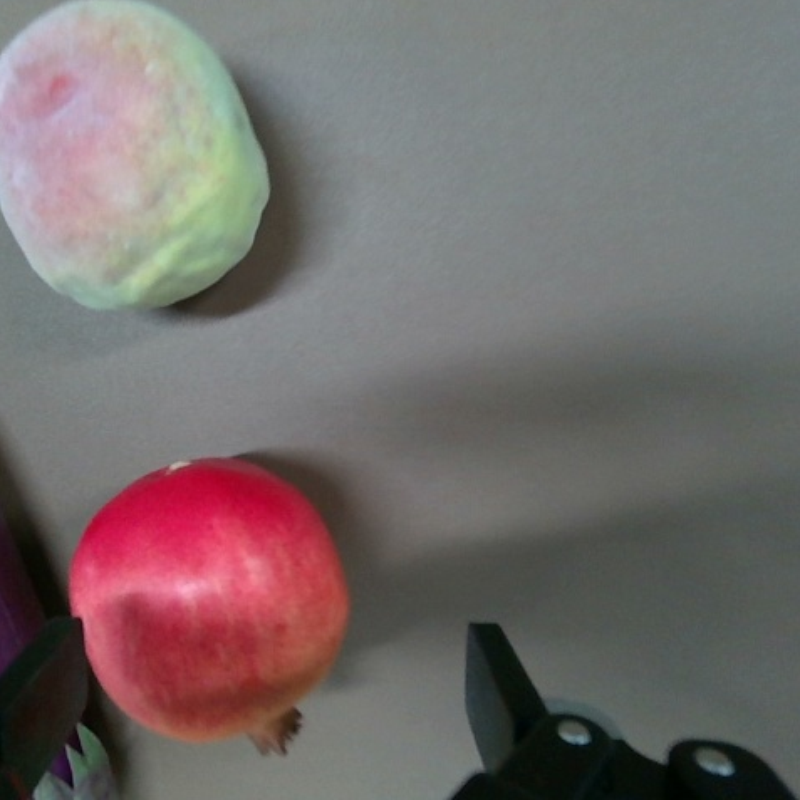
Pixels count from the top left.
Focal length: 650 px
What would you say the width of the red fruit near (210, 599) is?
about 75 mm
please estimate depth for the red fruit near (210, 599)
about 154 mm
